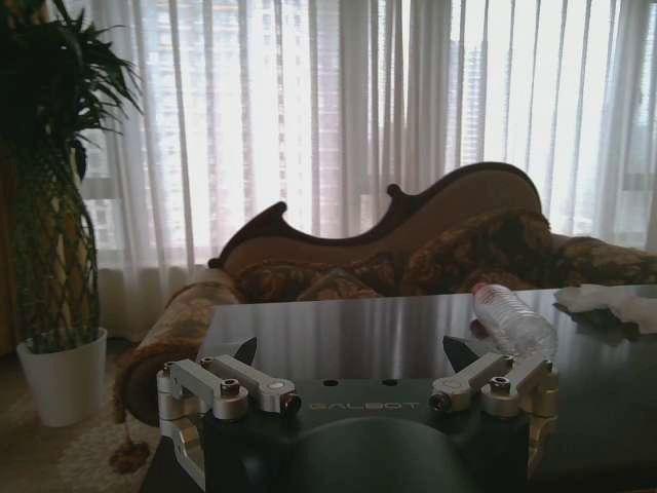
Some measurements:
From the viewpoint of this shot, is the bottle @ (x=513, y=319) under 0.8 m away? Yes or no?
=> Yes
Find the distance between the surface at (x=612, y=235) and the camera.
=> Roughly 2.87 m.
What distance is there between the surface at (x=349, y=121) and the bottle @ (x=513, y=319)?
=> Best guess: 2.14 m.
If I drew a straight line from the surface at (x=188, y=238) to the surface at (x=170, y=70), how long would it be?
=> Looks like 0.94 m.
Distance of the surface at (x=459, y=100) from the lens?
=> Maybe 2.54 m.
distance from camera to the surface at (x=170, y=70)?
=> About 2.23 m from the camera.
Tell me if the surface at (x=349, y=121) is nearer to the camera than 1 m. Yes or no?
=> No
